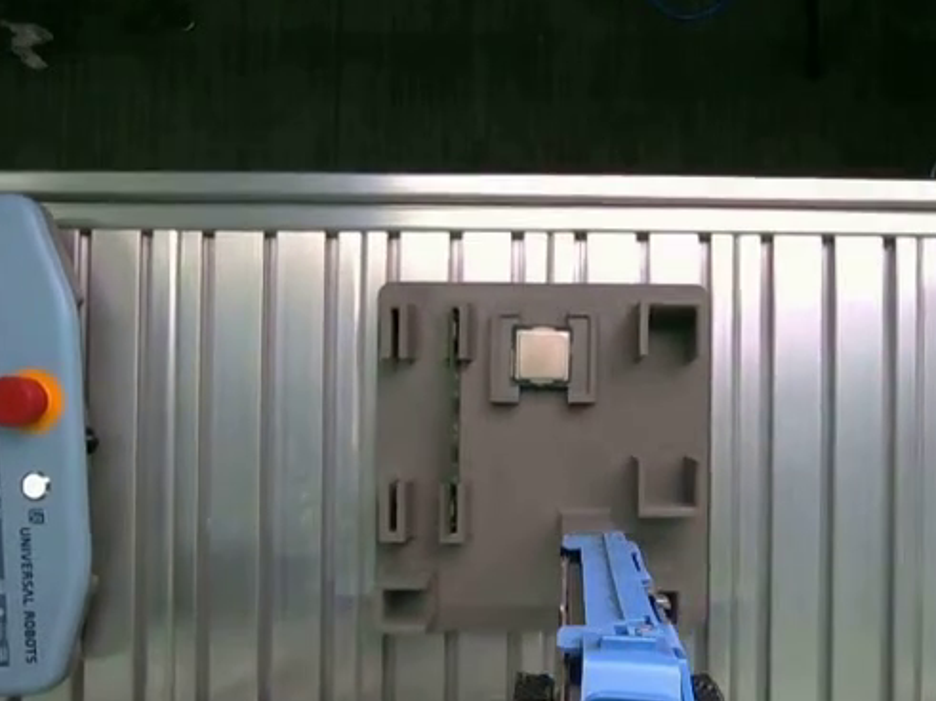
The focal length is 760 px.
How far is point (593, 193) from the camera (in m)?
0.48
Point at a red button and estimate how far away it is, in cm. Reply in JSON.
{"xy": [16, 400], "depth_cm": 41.6}
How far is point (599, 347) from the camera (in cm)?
46.9
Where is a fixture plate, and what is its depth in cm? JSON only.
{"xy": [536, 477], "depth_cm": 46.8}
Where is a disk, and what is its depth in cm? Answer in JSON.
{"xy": [620, 656], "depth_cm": 13.1}
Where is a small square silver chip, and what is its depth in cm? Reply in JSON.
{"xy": [544, 355], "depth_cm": 45.7}
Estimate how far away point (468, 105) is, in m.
1.29
